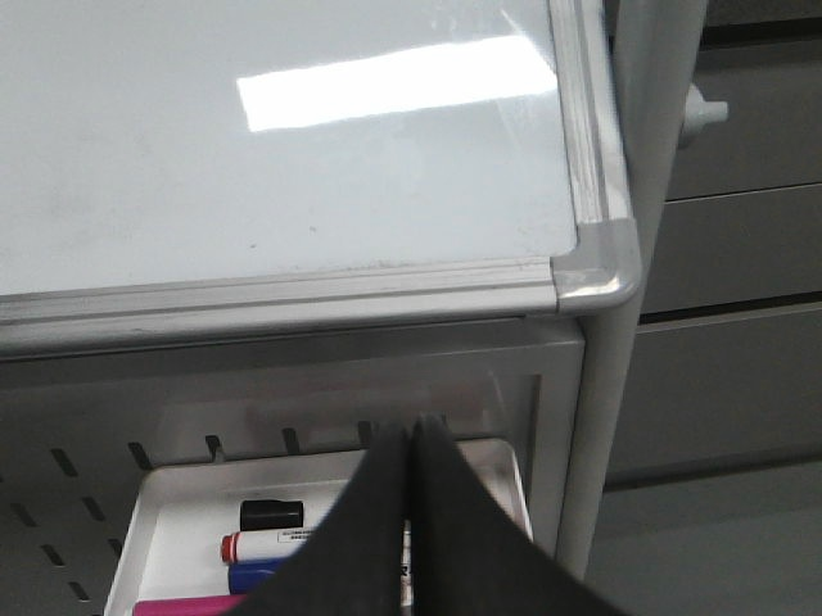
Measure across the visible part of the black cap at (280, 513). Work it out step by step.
Real size ≈ 3.2 cm
Edge pixels: (241, 516), (304, 512)
Apparent size = sqrt((304 - 241)^2 + (516 - 512)^2) = 63 px
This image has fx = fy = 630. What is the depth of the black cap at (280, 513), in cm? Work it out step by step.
Distance = focal length * real size / apparent size = 630 * 3.2 / 63 = 32.0 cm
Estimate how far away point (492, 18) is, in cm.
24.0
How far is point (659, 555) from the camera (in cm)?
110.8
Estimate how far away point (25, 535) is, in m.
0.376
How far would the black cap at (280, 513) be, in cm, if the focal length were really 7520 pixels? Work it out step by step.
Distance = focal length * real size / apparent size = 7520 * 3.2 / 63 = 382.0 cm
